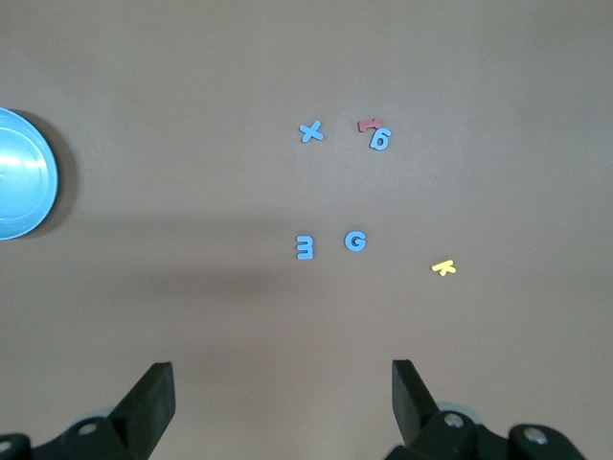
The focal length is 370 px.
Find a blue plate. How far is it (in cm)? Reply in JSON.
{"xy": [29, 168], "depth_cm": 56.7}
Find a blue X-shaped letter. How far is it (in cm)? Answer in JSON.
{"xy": [309, 131], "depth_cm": 56.5}
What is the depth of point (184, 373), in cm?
62.6
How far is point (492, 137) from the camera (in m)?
0.57
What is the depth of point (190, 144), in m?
0.57
